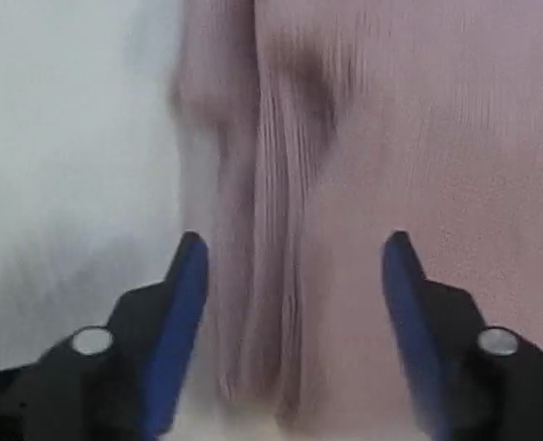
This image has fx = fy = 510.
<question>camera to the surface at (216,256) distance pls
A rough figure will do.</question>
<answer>17 cm</answer>
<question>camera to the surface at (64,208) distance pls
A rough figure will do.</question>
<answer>15 cm</answer>
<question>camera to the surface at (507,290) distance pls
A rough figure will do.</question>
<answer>19 cm</answer>
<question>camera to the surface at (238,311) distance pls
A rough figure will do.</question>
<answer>17 cm</answer>
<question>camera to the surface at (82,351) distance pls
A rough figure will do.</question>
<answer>8 cm</answer>
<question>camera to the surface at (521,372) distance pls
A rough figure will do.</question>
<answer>7 cm</answer>
